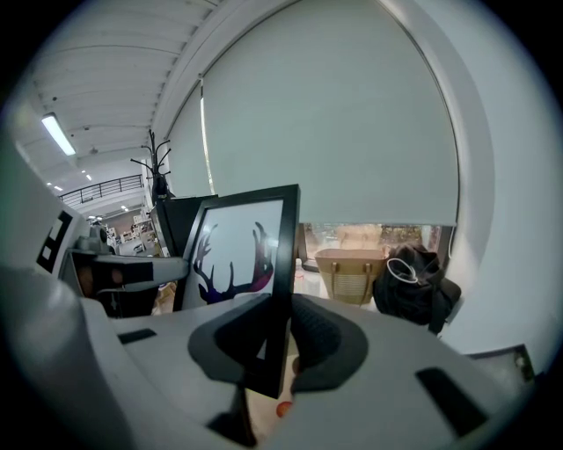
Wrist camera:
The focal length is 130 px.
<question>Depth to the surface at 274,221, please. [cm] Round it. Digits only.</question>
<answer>13</answer>
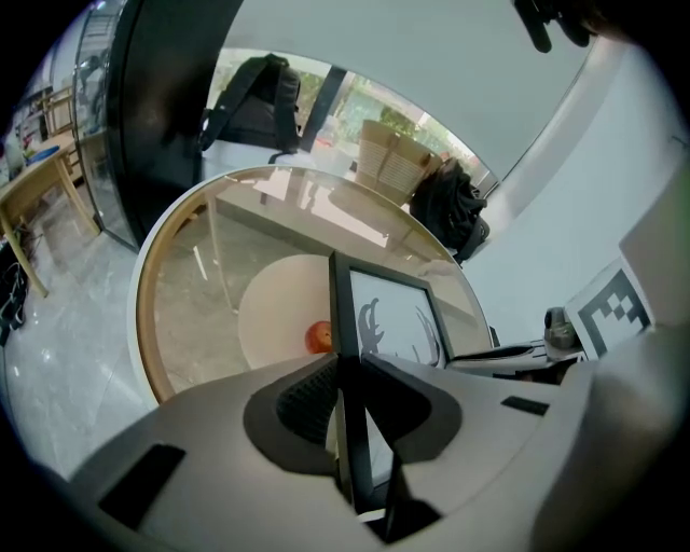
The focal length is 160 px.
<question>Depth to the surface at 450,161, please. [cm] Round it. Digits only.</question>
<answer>46</answer>
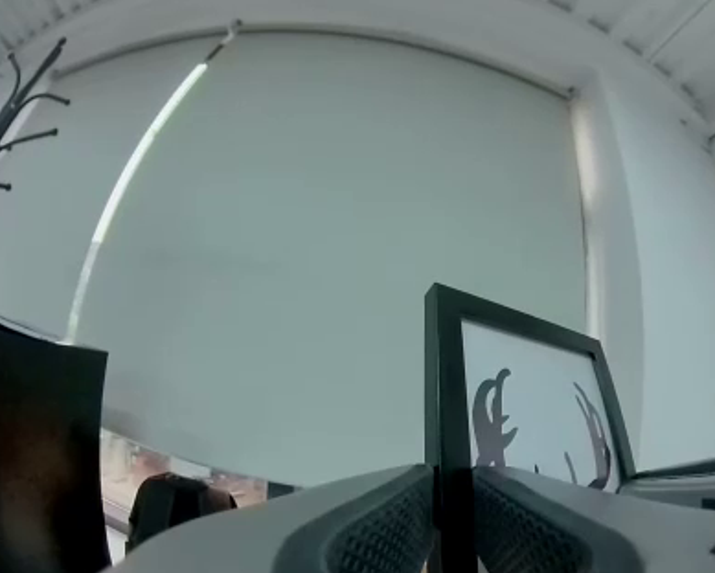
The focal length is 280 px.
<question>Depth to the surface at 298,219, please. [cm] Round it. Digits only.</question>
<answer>85</answer>
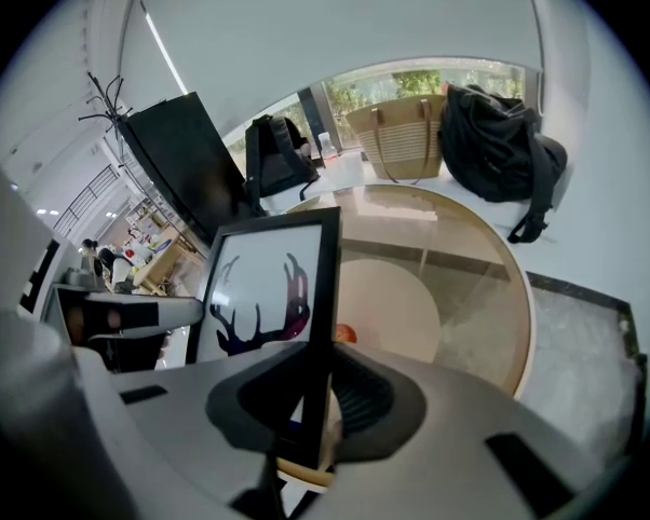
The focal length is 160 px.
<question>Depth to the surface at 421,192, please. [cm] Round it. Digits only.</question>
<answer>34</answer>
